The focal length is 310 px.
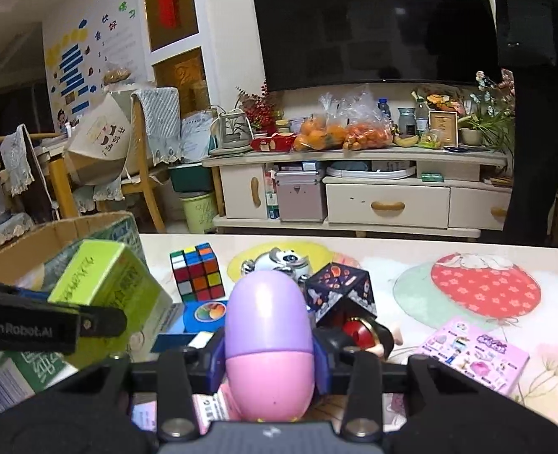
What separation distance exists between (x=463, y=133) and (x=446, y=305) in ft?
3.807

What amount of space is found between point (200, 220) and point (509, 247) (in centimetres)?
149.2

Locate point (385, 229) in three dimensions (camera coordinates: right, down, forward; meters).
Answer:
(0.442, 0.005, 1.249)

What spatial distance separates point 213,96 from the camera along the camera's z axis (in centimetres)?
160.4

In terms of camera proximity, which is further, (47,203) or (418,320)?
(47,203)

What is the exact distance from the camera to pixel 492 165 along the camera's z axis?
1057 mm

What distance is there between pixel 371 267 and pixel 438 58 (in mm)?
1274

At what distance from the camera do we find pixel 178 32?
1.509 metres

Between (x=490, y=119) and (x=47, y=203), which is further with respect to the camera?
(x=47, y=203)

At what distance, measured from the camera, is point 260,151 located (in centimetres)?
140.3

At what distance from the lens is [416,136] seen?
46.21 inches

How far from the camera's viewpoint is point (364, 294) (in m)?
0.227

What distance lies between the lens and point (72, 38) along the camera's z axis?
178.4 centimetres

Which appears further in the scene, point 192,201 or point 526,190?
point 192,201

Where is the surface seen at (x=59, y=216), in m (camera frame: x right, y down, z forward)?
(-1.188, -0.090, 1.391)

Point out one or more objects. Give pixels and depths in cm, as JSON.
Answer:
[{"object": "multicoloured puzzle cube", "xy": [198, 270], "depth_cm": 31.0}, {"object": "pink illustrated leaflet", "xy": [478, 353], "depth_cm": 15.4}]

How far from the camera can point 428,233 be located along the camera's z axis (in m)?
1.189

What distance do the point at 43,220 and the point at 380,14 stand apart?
202.9cm
